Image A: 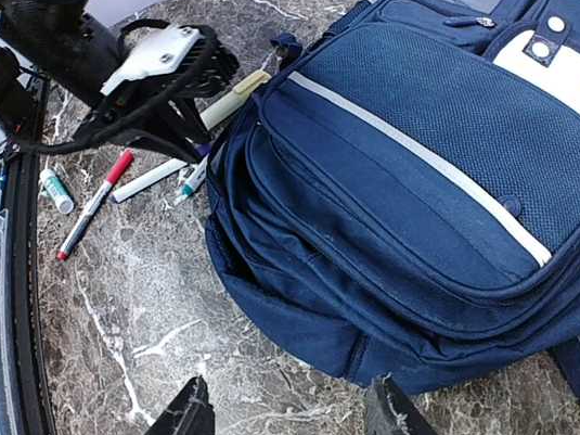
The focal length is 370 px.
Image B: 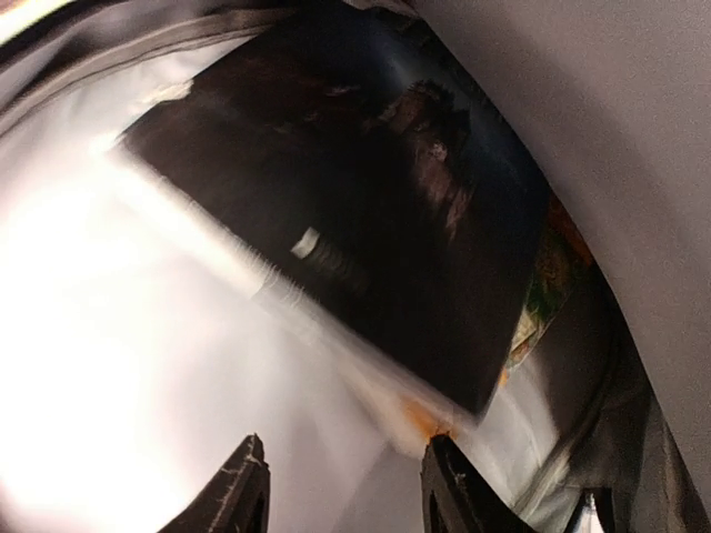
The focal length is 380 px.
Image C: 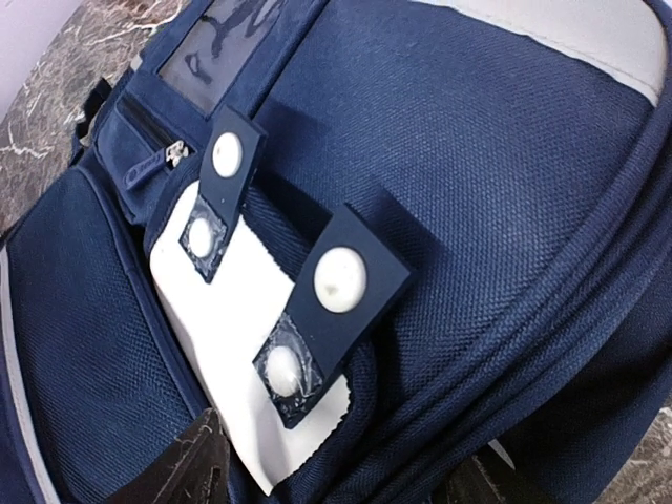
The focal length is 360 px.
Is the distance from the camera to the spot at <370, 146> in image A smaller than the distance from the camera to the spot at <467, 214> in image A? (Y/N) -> N
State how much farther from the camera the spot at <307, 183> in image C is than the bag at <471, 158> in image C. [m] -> 0.034 m
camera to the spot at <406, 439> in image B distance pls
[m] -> 0.141 m
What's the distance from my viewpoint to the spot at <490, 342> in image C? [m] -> 0.076 m
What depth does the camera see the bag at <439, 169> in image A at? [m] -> 0.206 m
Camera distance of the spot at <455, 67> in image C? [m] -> 0.103 m
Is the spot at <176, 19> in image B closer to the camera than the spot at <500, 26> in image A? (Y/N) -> Y
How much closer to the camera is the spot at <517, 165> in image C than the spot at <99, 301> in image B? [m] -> 0.028 m
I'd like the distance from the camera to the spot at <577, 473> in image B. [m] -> 0.176 m
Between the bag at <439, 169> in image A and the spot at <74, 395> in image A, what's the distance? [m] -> 0.350 m
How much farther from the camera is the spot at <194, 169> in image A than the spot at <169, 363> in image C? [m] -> 0.228 m
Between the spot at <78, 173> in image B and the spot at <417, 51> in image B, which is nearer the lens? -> the spot at <78, 173> in image B
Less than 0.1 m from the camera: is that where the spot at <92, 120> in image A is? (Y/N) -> N
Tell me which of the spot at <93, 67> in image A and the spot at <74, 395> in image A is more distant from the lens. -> the spot at <74, 395> in image A
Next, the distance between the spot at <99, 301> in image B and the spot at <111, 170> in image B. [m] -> 0.048 m
